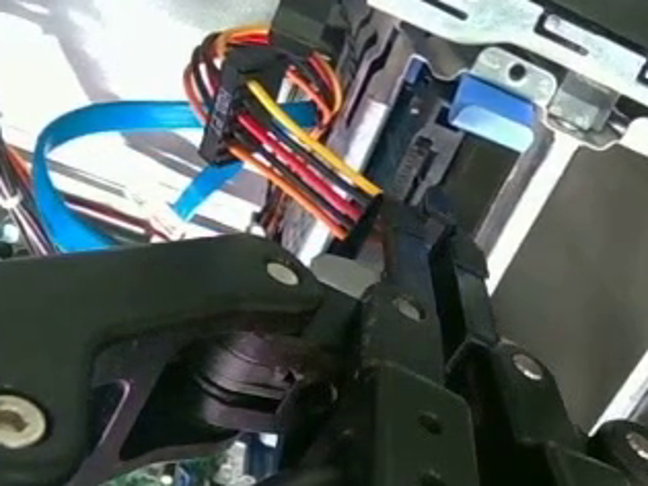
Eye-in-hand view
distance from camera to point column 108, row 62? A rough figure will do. about 0.32m
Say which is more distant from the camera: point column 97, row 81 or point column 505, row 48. point column 97, row 81
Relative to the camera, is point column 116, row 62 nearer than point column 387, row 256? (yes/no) no
